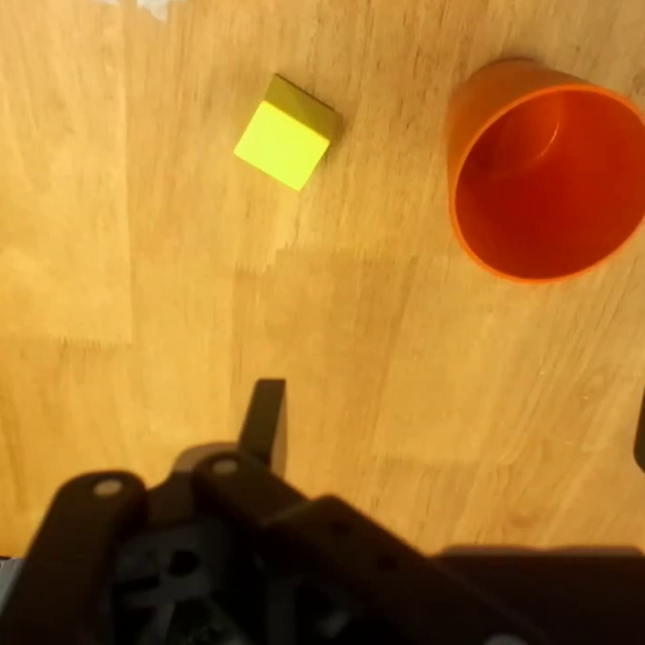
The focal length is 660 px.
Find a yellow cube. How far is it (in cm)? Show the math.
Location: (288, 135)
Opposite edges: (265, 172), (309, 96)
Apparent size = √((309 − 265)² + (172 − 96)²) = 88 px
Actual size ≈ 4.1 cm
Depth = focal length × actual size ÷ apparent size = 660 × 4.1 ÷ 88 = 30.7 cm
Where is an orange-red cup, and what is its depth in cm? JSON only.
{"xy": [551, 149], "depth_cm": 30.9}
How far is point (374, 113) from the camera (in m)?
0.31
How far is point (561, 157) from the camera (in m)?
0.30
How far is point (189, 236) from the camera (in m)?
0.34
